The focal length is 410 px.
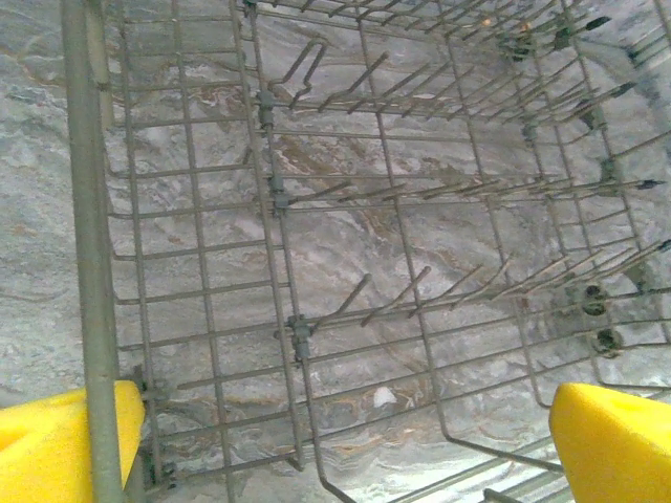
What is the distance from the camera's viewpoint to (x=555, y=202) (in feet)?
1.66

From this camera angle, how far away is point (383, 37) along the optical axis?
0.46 meters

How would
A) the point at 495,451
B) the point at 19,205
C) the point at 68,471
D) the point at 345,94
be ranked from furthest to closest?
1. the point at 345,94
2. the point at 495,451
3. the point at 19,205
4. the point at 68,471

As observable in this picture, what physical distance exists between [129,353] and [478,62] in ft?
1.66

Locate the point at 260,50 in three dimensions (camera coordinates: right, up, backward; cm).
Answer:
(-7.7, 19.4, -39.3)

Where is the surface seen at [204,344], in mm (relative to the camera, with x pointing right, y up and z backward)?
(-102, -69, -308)

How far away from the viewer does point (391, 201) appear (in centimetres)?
41.0

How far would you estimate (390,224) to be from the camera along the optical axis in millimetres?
401

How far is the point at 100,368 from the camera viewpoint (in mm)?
77

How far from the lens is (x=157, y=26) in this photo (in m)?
0.36

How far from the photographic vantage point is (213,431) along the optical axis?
294mm

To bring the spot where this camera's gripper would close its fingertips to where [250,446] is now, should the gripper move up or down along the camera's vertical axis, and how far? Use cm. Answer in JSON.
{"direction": "down", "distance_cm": 10.9}

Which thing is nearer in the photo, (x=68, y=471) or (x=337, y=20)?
(x=68, y=471)

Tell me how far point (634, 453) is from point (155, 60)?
402 millimetres

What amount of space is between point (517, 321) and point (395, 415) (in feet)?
0.56

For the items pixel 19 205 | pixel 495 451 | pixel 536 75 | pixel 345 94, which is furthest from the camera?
pixel 536 75

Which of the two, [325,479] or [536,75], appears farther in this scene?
[536,75]

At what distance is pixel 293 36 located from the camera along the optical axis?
1.357 ft

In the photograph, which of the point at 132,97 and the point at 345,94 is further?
the point at 345,94

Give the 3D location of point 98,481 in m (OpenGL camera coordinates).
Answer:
(-0.046, -0.044, -0.078)

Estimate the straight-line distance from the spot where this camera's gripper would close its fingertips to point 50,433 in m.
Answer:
0.06

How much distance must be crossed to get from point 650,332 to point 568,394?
1.829 ft

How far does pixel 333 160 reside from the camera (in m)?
0.39

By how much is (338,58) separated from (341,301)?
0.26m

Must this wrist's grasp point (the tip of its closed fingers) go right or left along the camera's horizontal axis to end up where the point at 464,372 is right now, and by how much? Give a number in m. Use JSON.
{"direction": "right", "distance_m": 0.117}

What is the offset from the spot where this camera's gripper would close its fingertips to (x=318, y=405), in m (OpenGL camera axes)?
(-0.019, -0.088, -0.236)

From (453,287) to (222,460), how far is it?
252 millimetres
